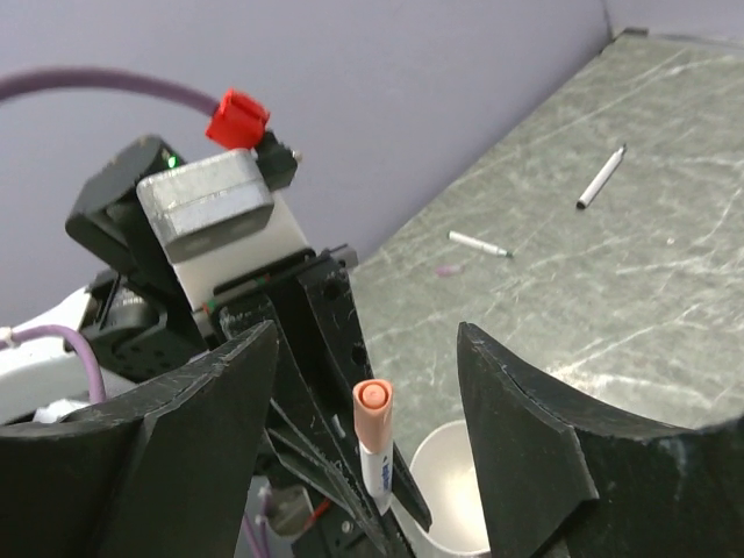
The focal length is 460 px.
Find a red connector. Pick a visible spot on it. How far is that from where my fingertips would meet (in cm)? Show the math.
Where the fingertips would meet: pixel (364, 333), depth ≈ 14.9 cm
Red connector: pixel (238, 122), depth ≈ 17.5 cm
Forward = object depth − fingertip depth = 17.5 − 14.9 = 2.6 cm
Right of the fingertips ≈ -4.9 cm
Down from the fingertips ≈ -7.8 cm
Straight-line distance = √(forward² + right² + down²) = √(2.6² + (-4.9)² + (-7.8)²) = 9.6 cm
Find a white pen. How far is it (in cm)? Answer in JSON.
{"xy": [616, 159], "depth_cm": 60.3}
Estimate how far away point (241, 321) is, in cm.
18.3
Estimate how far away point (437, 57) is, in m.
0.662
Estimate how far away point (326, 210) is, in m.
0.713
